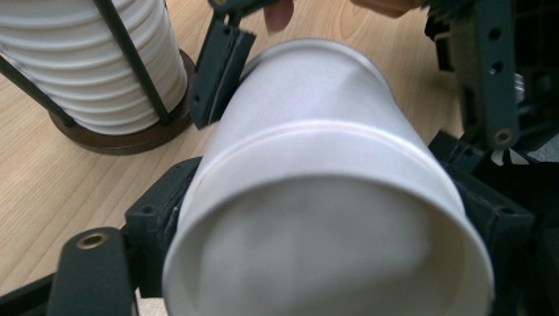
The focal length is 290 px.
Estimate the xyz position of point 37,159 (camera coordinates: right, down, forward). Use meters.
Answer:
(-0.163, 0.002, 0.191)

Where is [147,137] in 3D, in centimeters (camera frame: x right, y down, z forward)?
(-9.1, -1.4, 19.6)

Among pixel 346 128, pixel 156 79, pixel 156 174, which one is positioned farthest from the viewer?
pixel 156 174

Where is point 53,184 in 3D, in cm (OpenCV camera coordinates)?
(-14.7, 1.8, 18.5)

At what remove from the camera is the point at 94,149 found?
194 millimetres

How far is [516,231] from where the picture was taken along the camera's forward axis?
0.209ft

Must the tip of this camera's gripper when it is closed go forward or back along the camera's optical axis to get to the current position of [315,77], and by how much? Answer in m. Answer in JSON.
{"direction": "back", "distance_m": 0.040}

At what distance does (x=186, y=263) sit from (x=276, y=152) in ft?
0.114

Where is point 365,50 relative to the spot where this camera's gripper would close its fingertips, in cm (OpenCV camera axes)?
(7.1, -10.7, 15.4)

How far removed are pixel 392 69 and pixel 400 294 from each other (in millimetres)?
233

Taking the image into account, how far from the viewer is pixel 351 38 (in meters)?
0.272

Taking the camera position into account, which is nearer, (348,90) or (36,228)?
(348,90)

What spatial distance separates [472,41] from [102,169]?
0.213 metres

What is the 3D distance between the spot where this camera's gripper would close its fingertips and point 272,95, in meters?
0.050

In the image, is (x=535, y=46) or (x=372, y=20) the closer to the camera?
(x=535, y=46)

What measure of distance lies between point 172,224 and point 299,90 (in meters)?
0.045

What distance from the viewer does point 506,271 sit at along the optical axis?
6.7 cm

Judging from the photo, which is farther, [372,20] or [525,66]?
[372,20]

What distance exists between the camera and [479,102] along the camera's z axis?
3.38 inches

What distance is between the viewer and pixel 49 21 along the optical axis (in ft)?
0.385

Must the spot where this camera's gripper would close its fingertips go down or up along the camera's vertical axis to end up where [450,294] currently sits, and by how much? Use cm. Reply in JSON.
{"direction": "down", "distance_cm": 2.6}

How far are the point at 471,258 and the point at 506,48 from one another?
0.059m

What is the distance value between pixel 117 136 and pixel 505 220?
20.8 centimetres

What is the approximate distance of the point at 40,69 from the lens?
0.462ft

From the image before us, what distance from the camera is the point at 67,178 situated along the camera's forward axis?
0.188m

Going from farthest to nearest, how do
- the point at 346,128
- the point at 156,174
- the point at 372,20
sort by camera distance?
the point at 372,20 → the point at 156,174 → the point at 346,128

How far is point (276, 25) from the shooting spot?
0.092m
